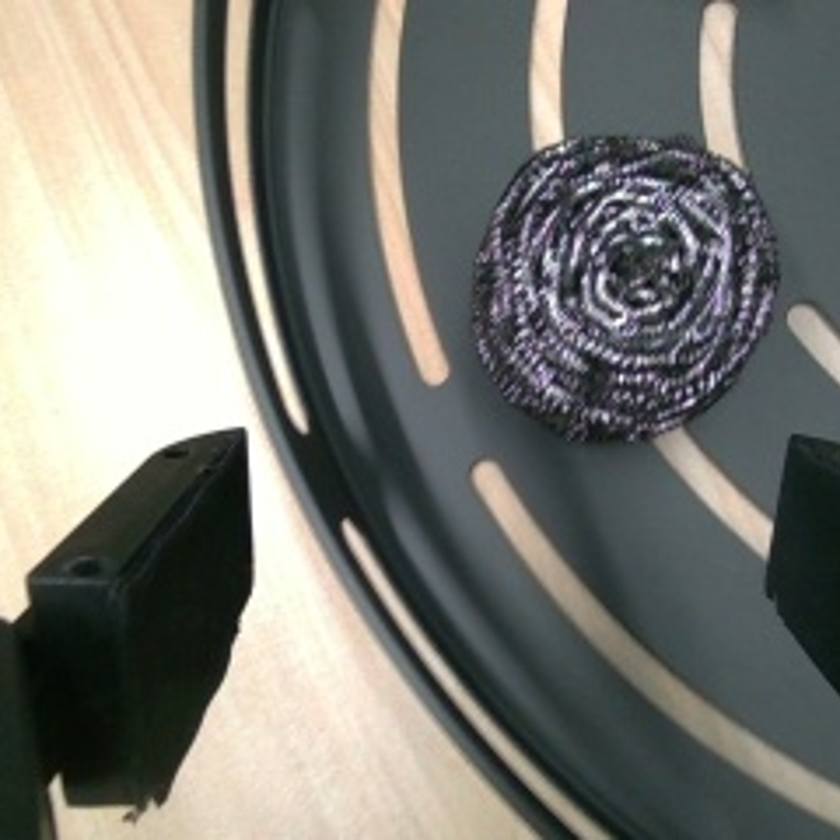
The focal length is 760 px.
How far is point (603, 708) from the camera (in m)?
0.171
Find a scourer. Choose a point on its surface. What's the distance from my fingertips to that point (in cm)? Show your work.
Where the fingertips would meet: pixel (496, 463), depth ≈ 11.2 cm
Scourer: pixel (624, 285), depth ≈ 13.9 cm
Ahead = object depth - fingertip depth = 13.9 - 11.2 = 2.7 cm
Right of the fingertips ≈ 2.6 cm
Down from the fingertips ≈ -3.1 cm
Distance = √(ahead² + right² + down²) = √(2.7² + 2.6² + (-3.1)²) = 4.9 cm
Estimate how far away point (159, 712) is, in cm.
7.2
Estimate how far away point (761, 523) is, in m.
0.170
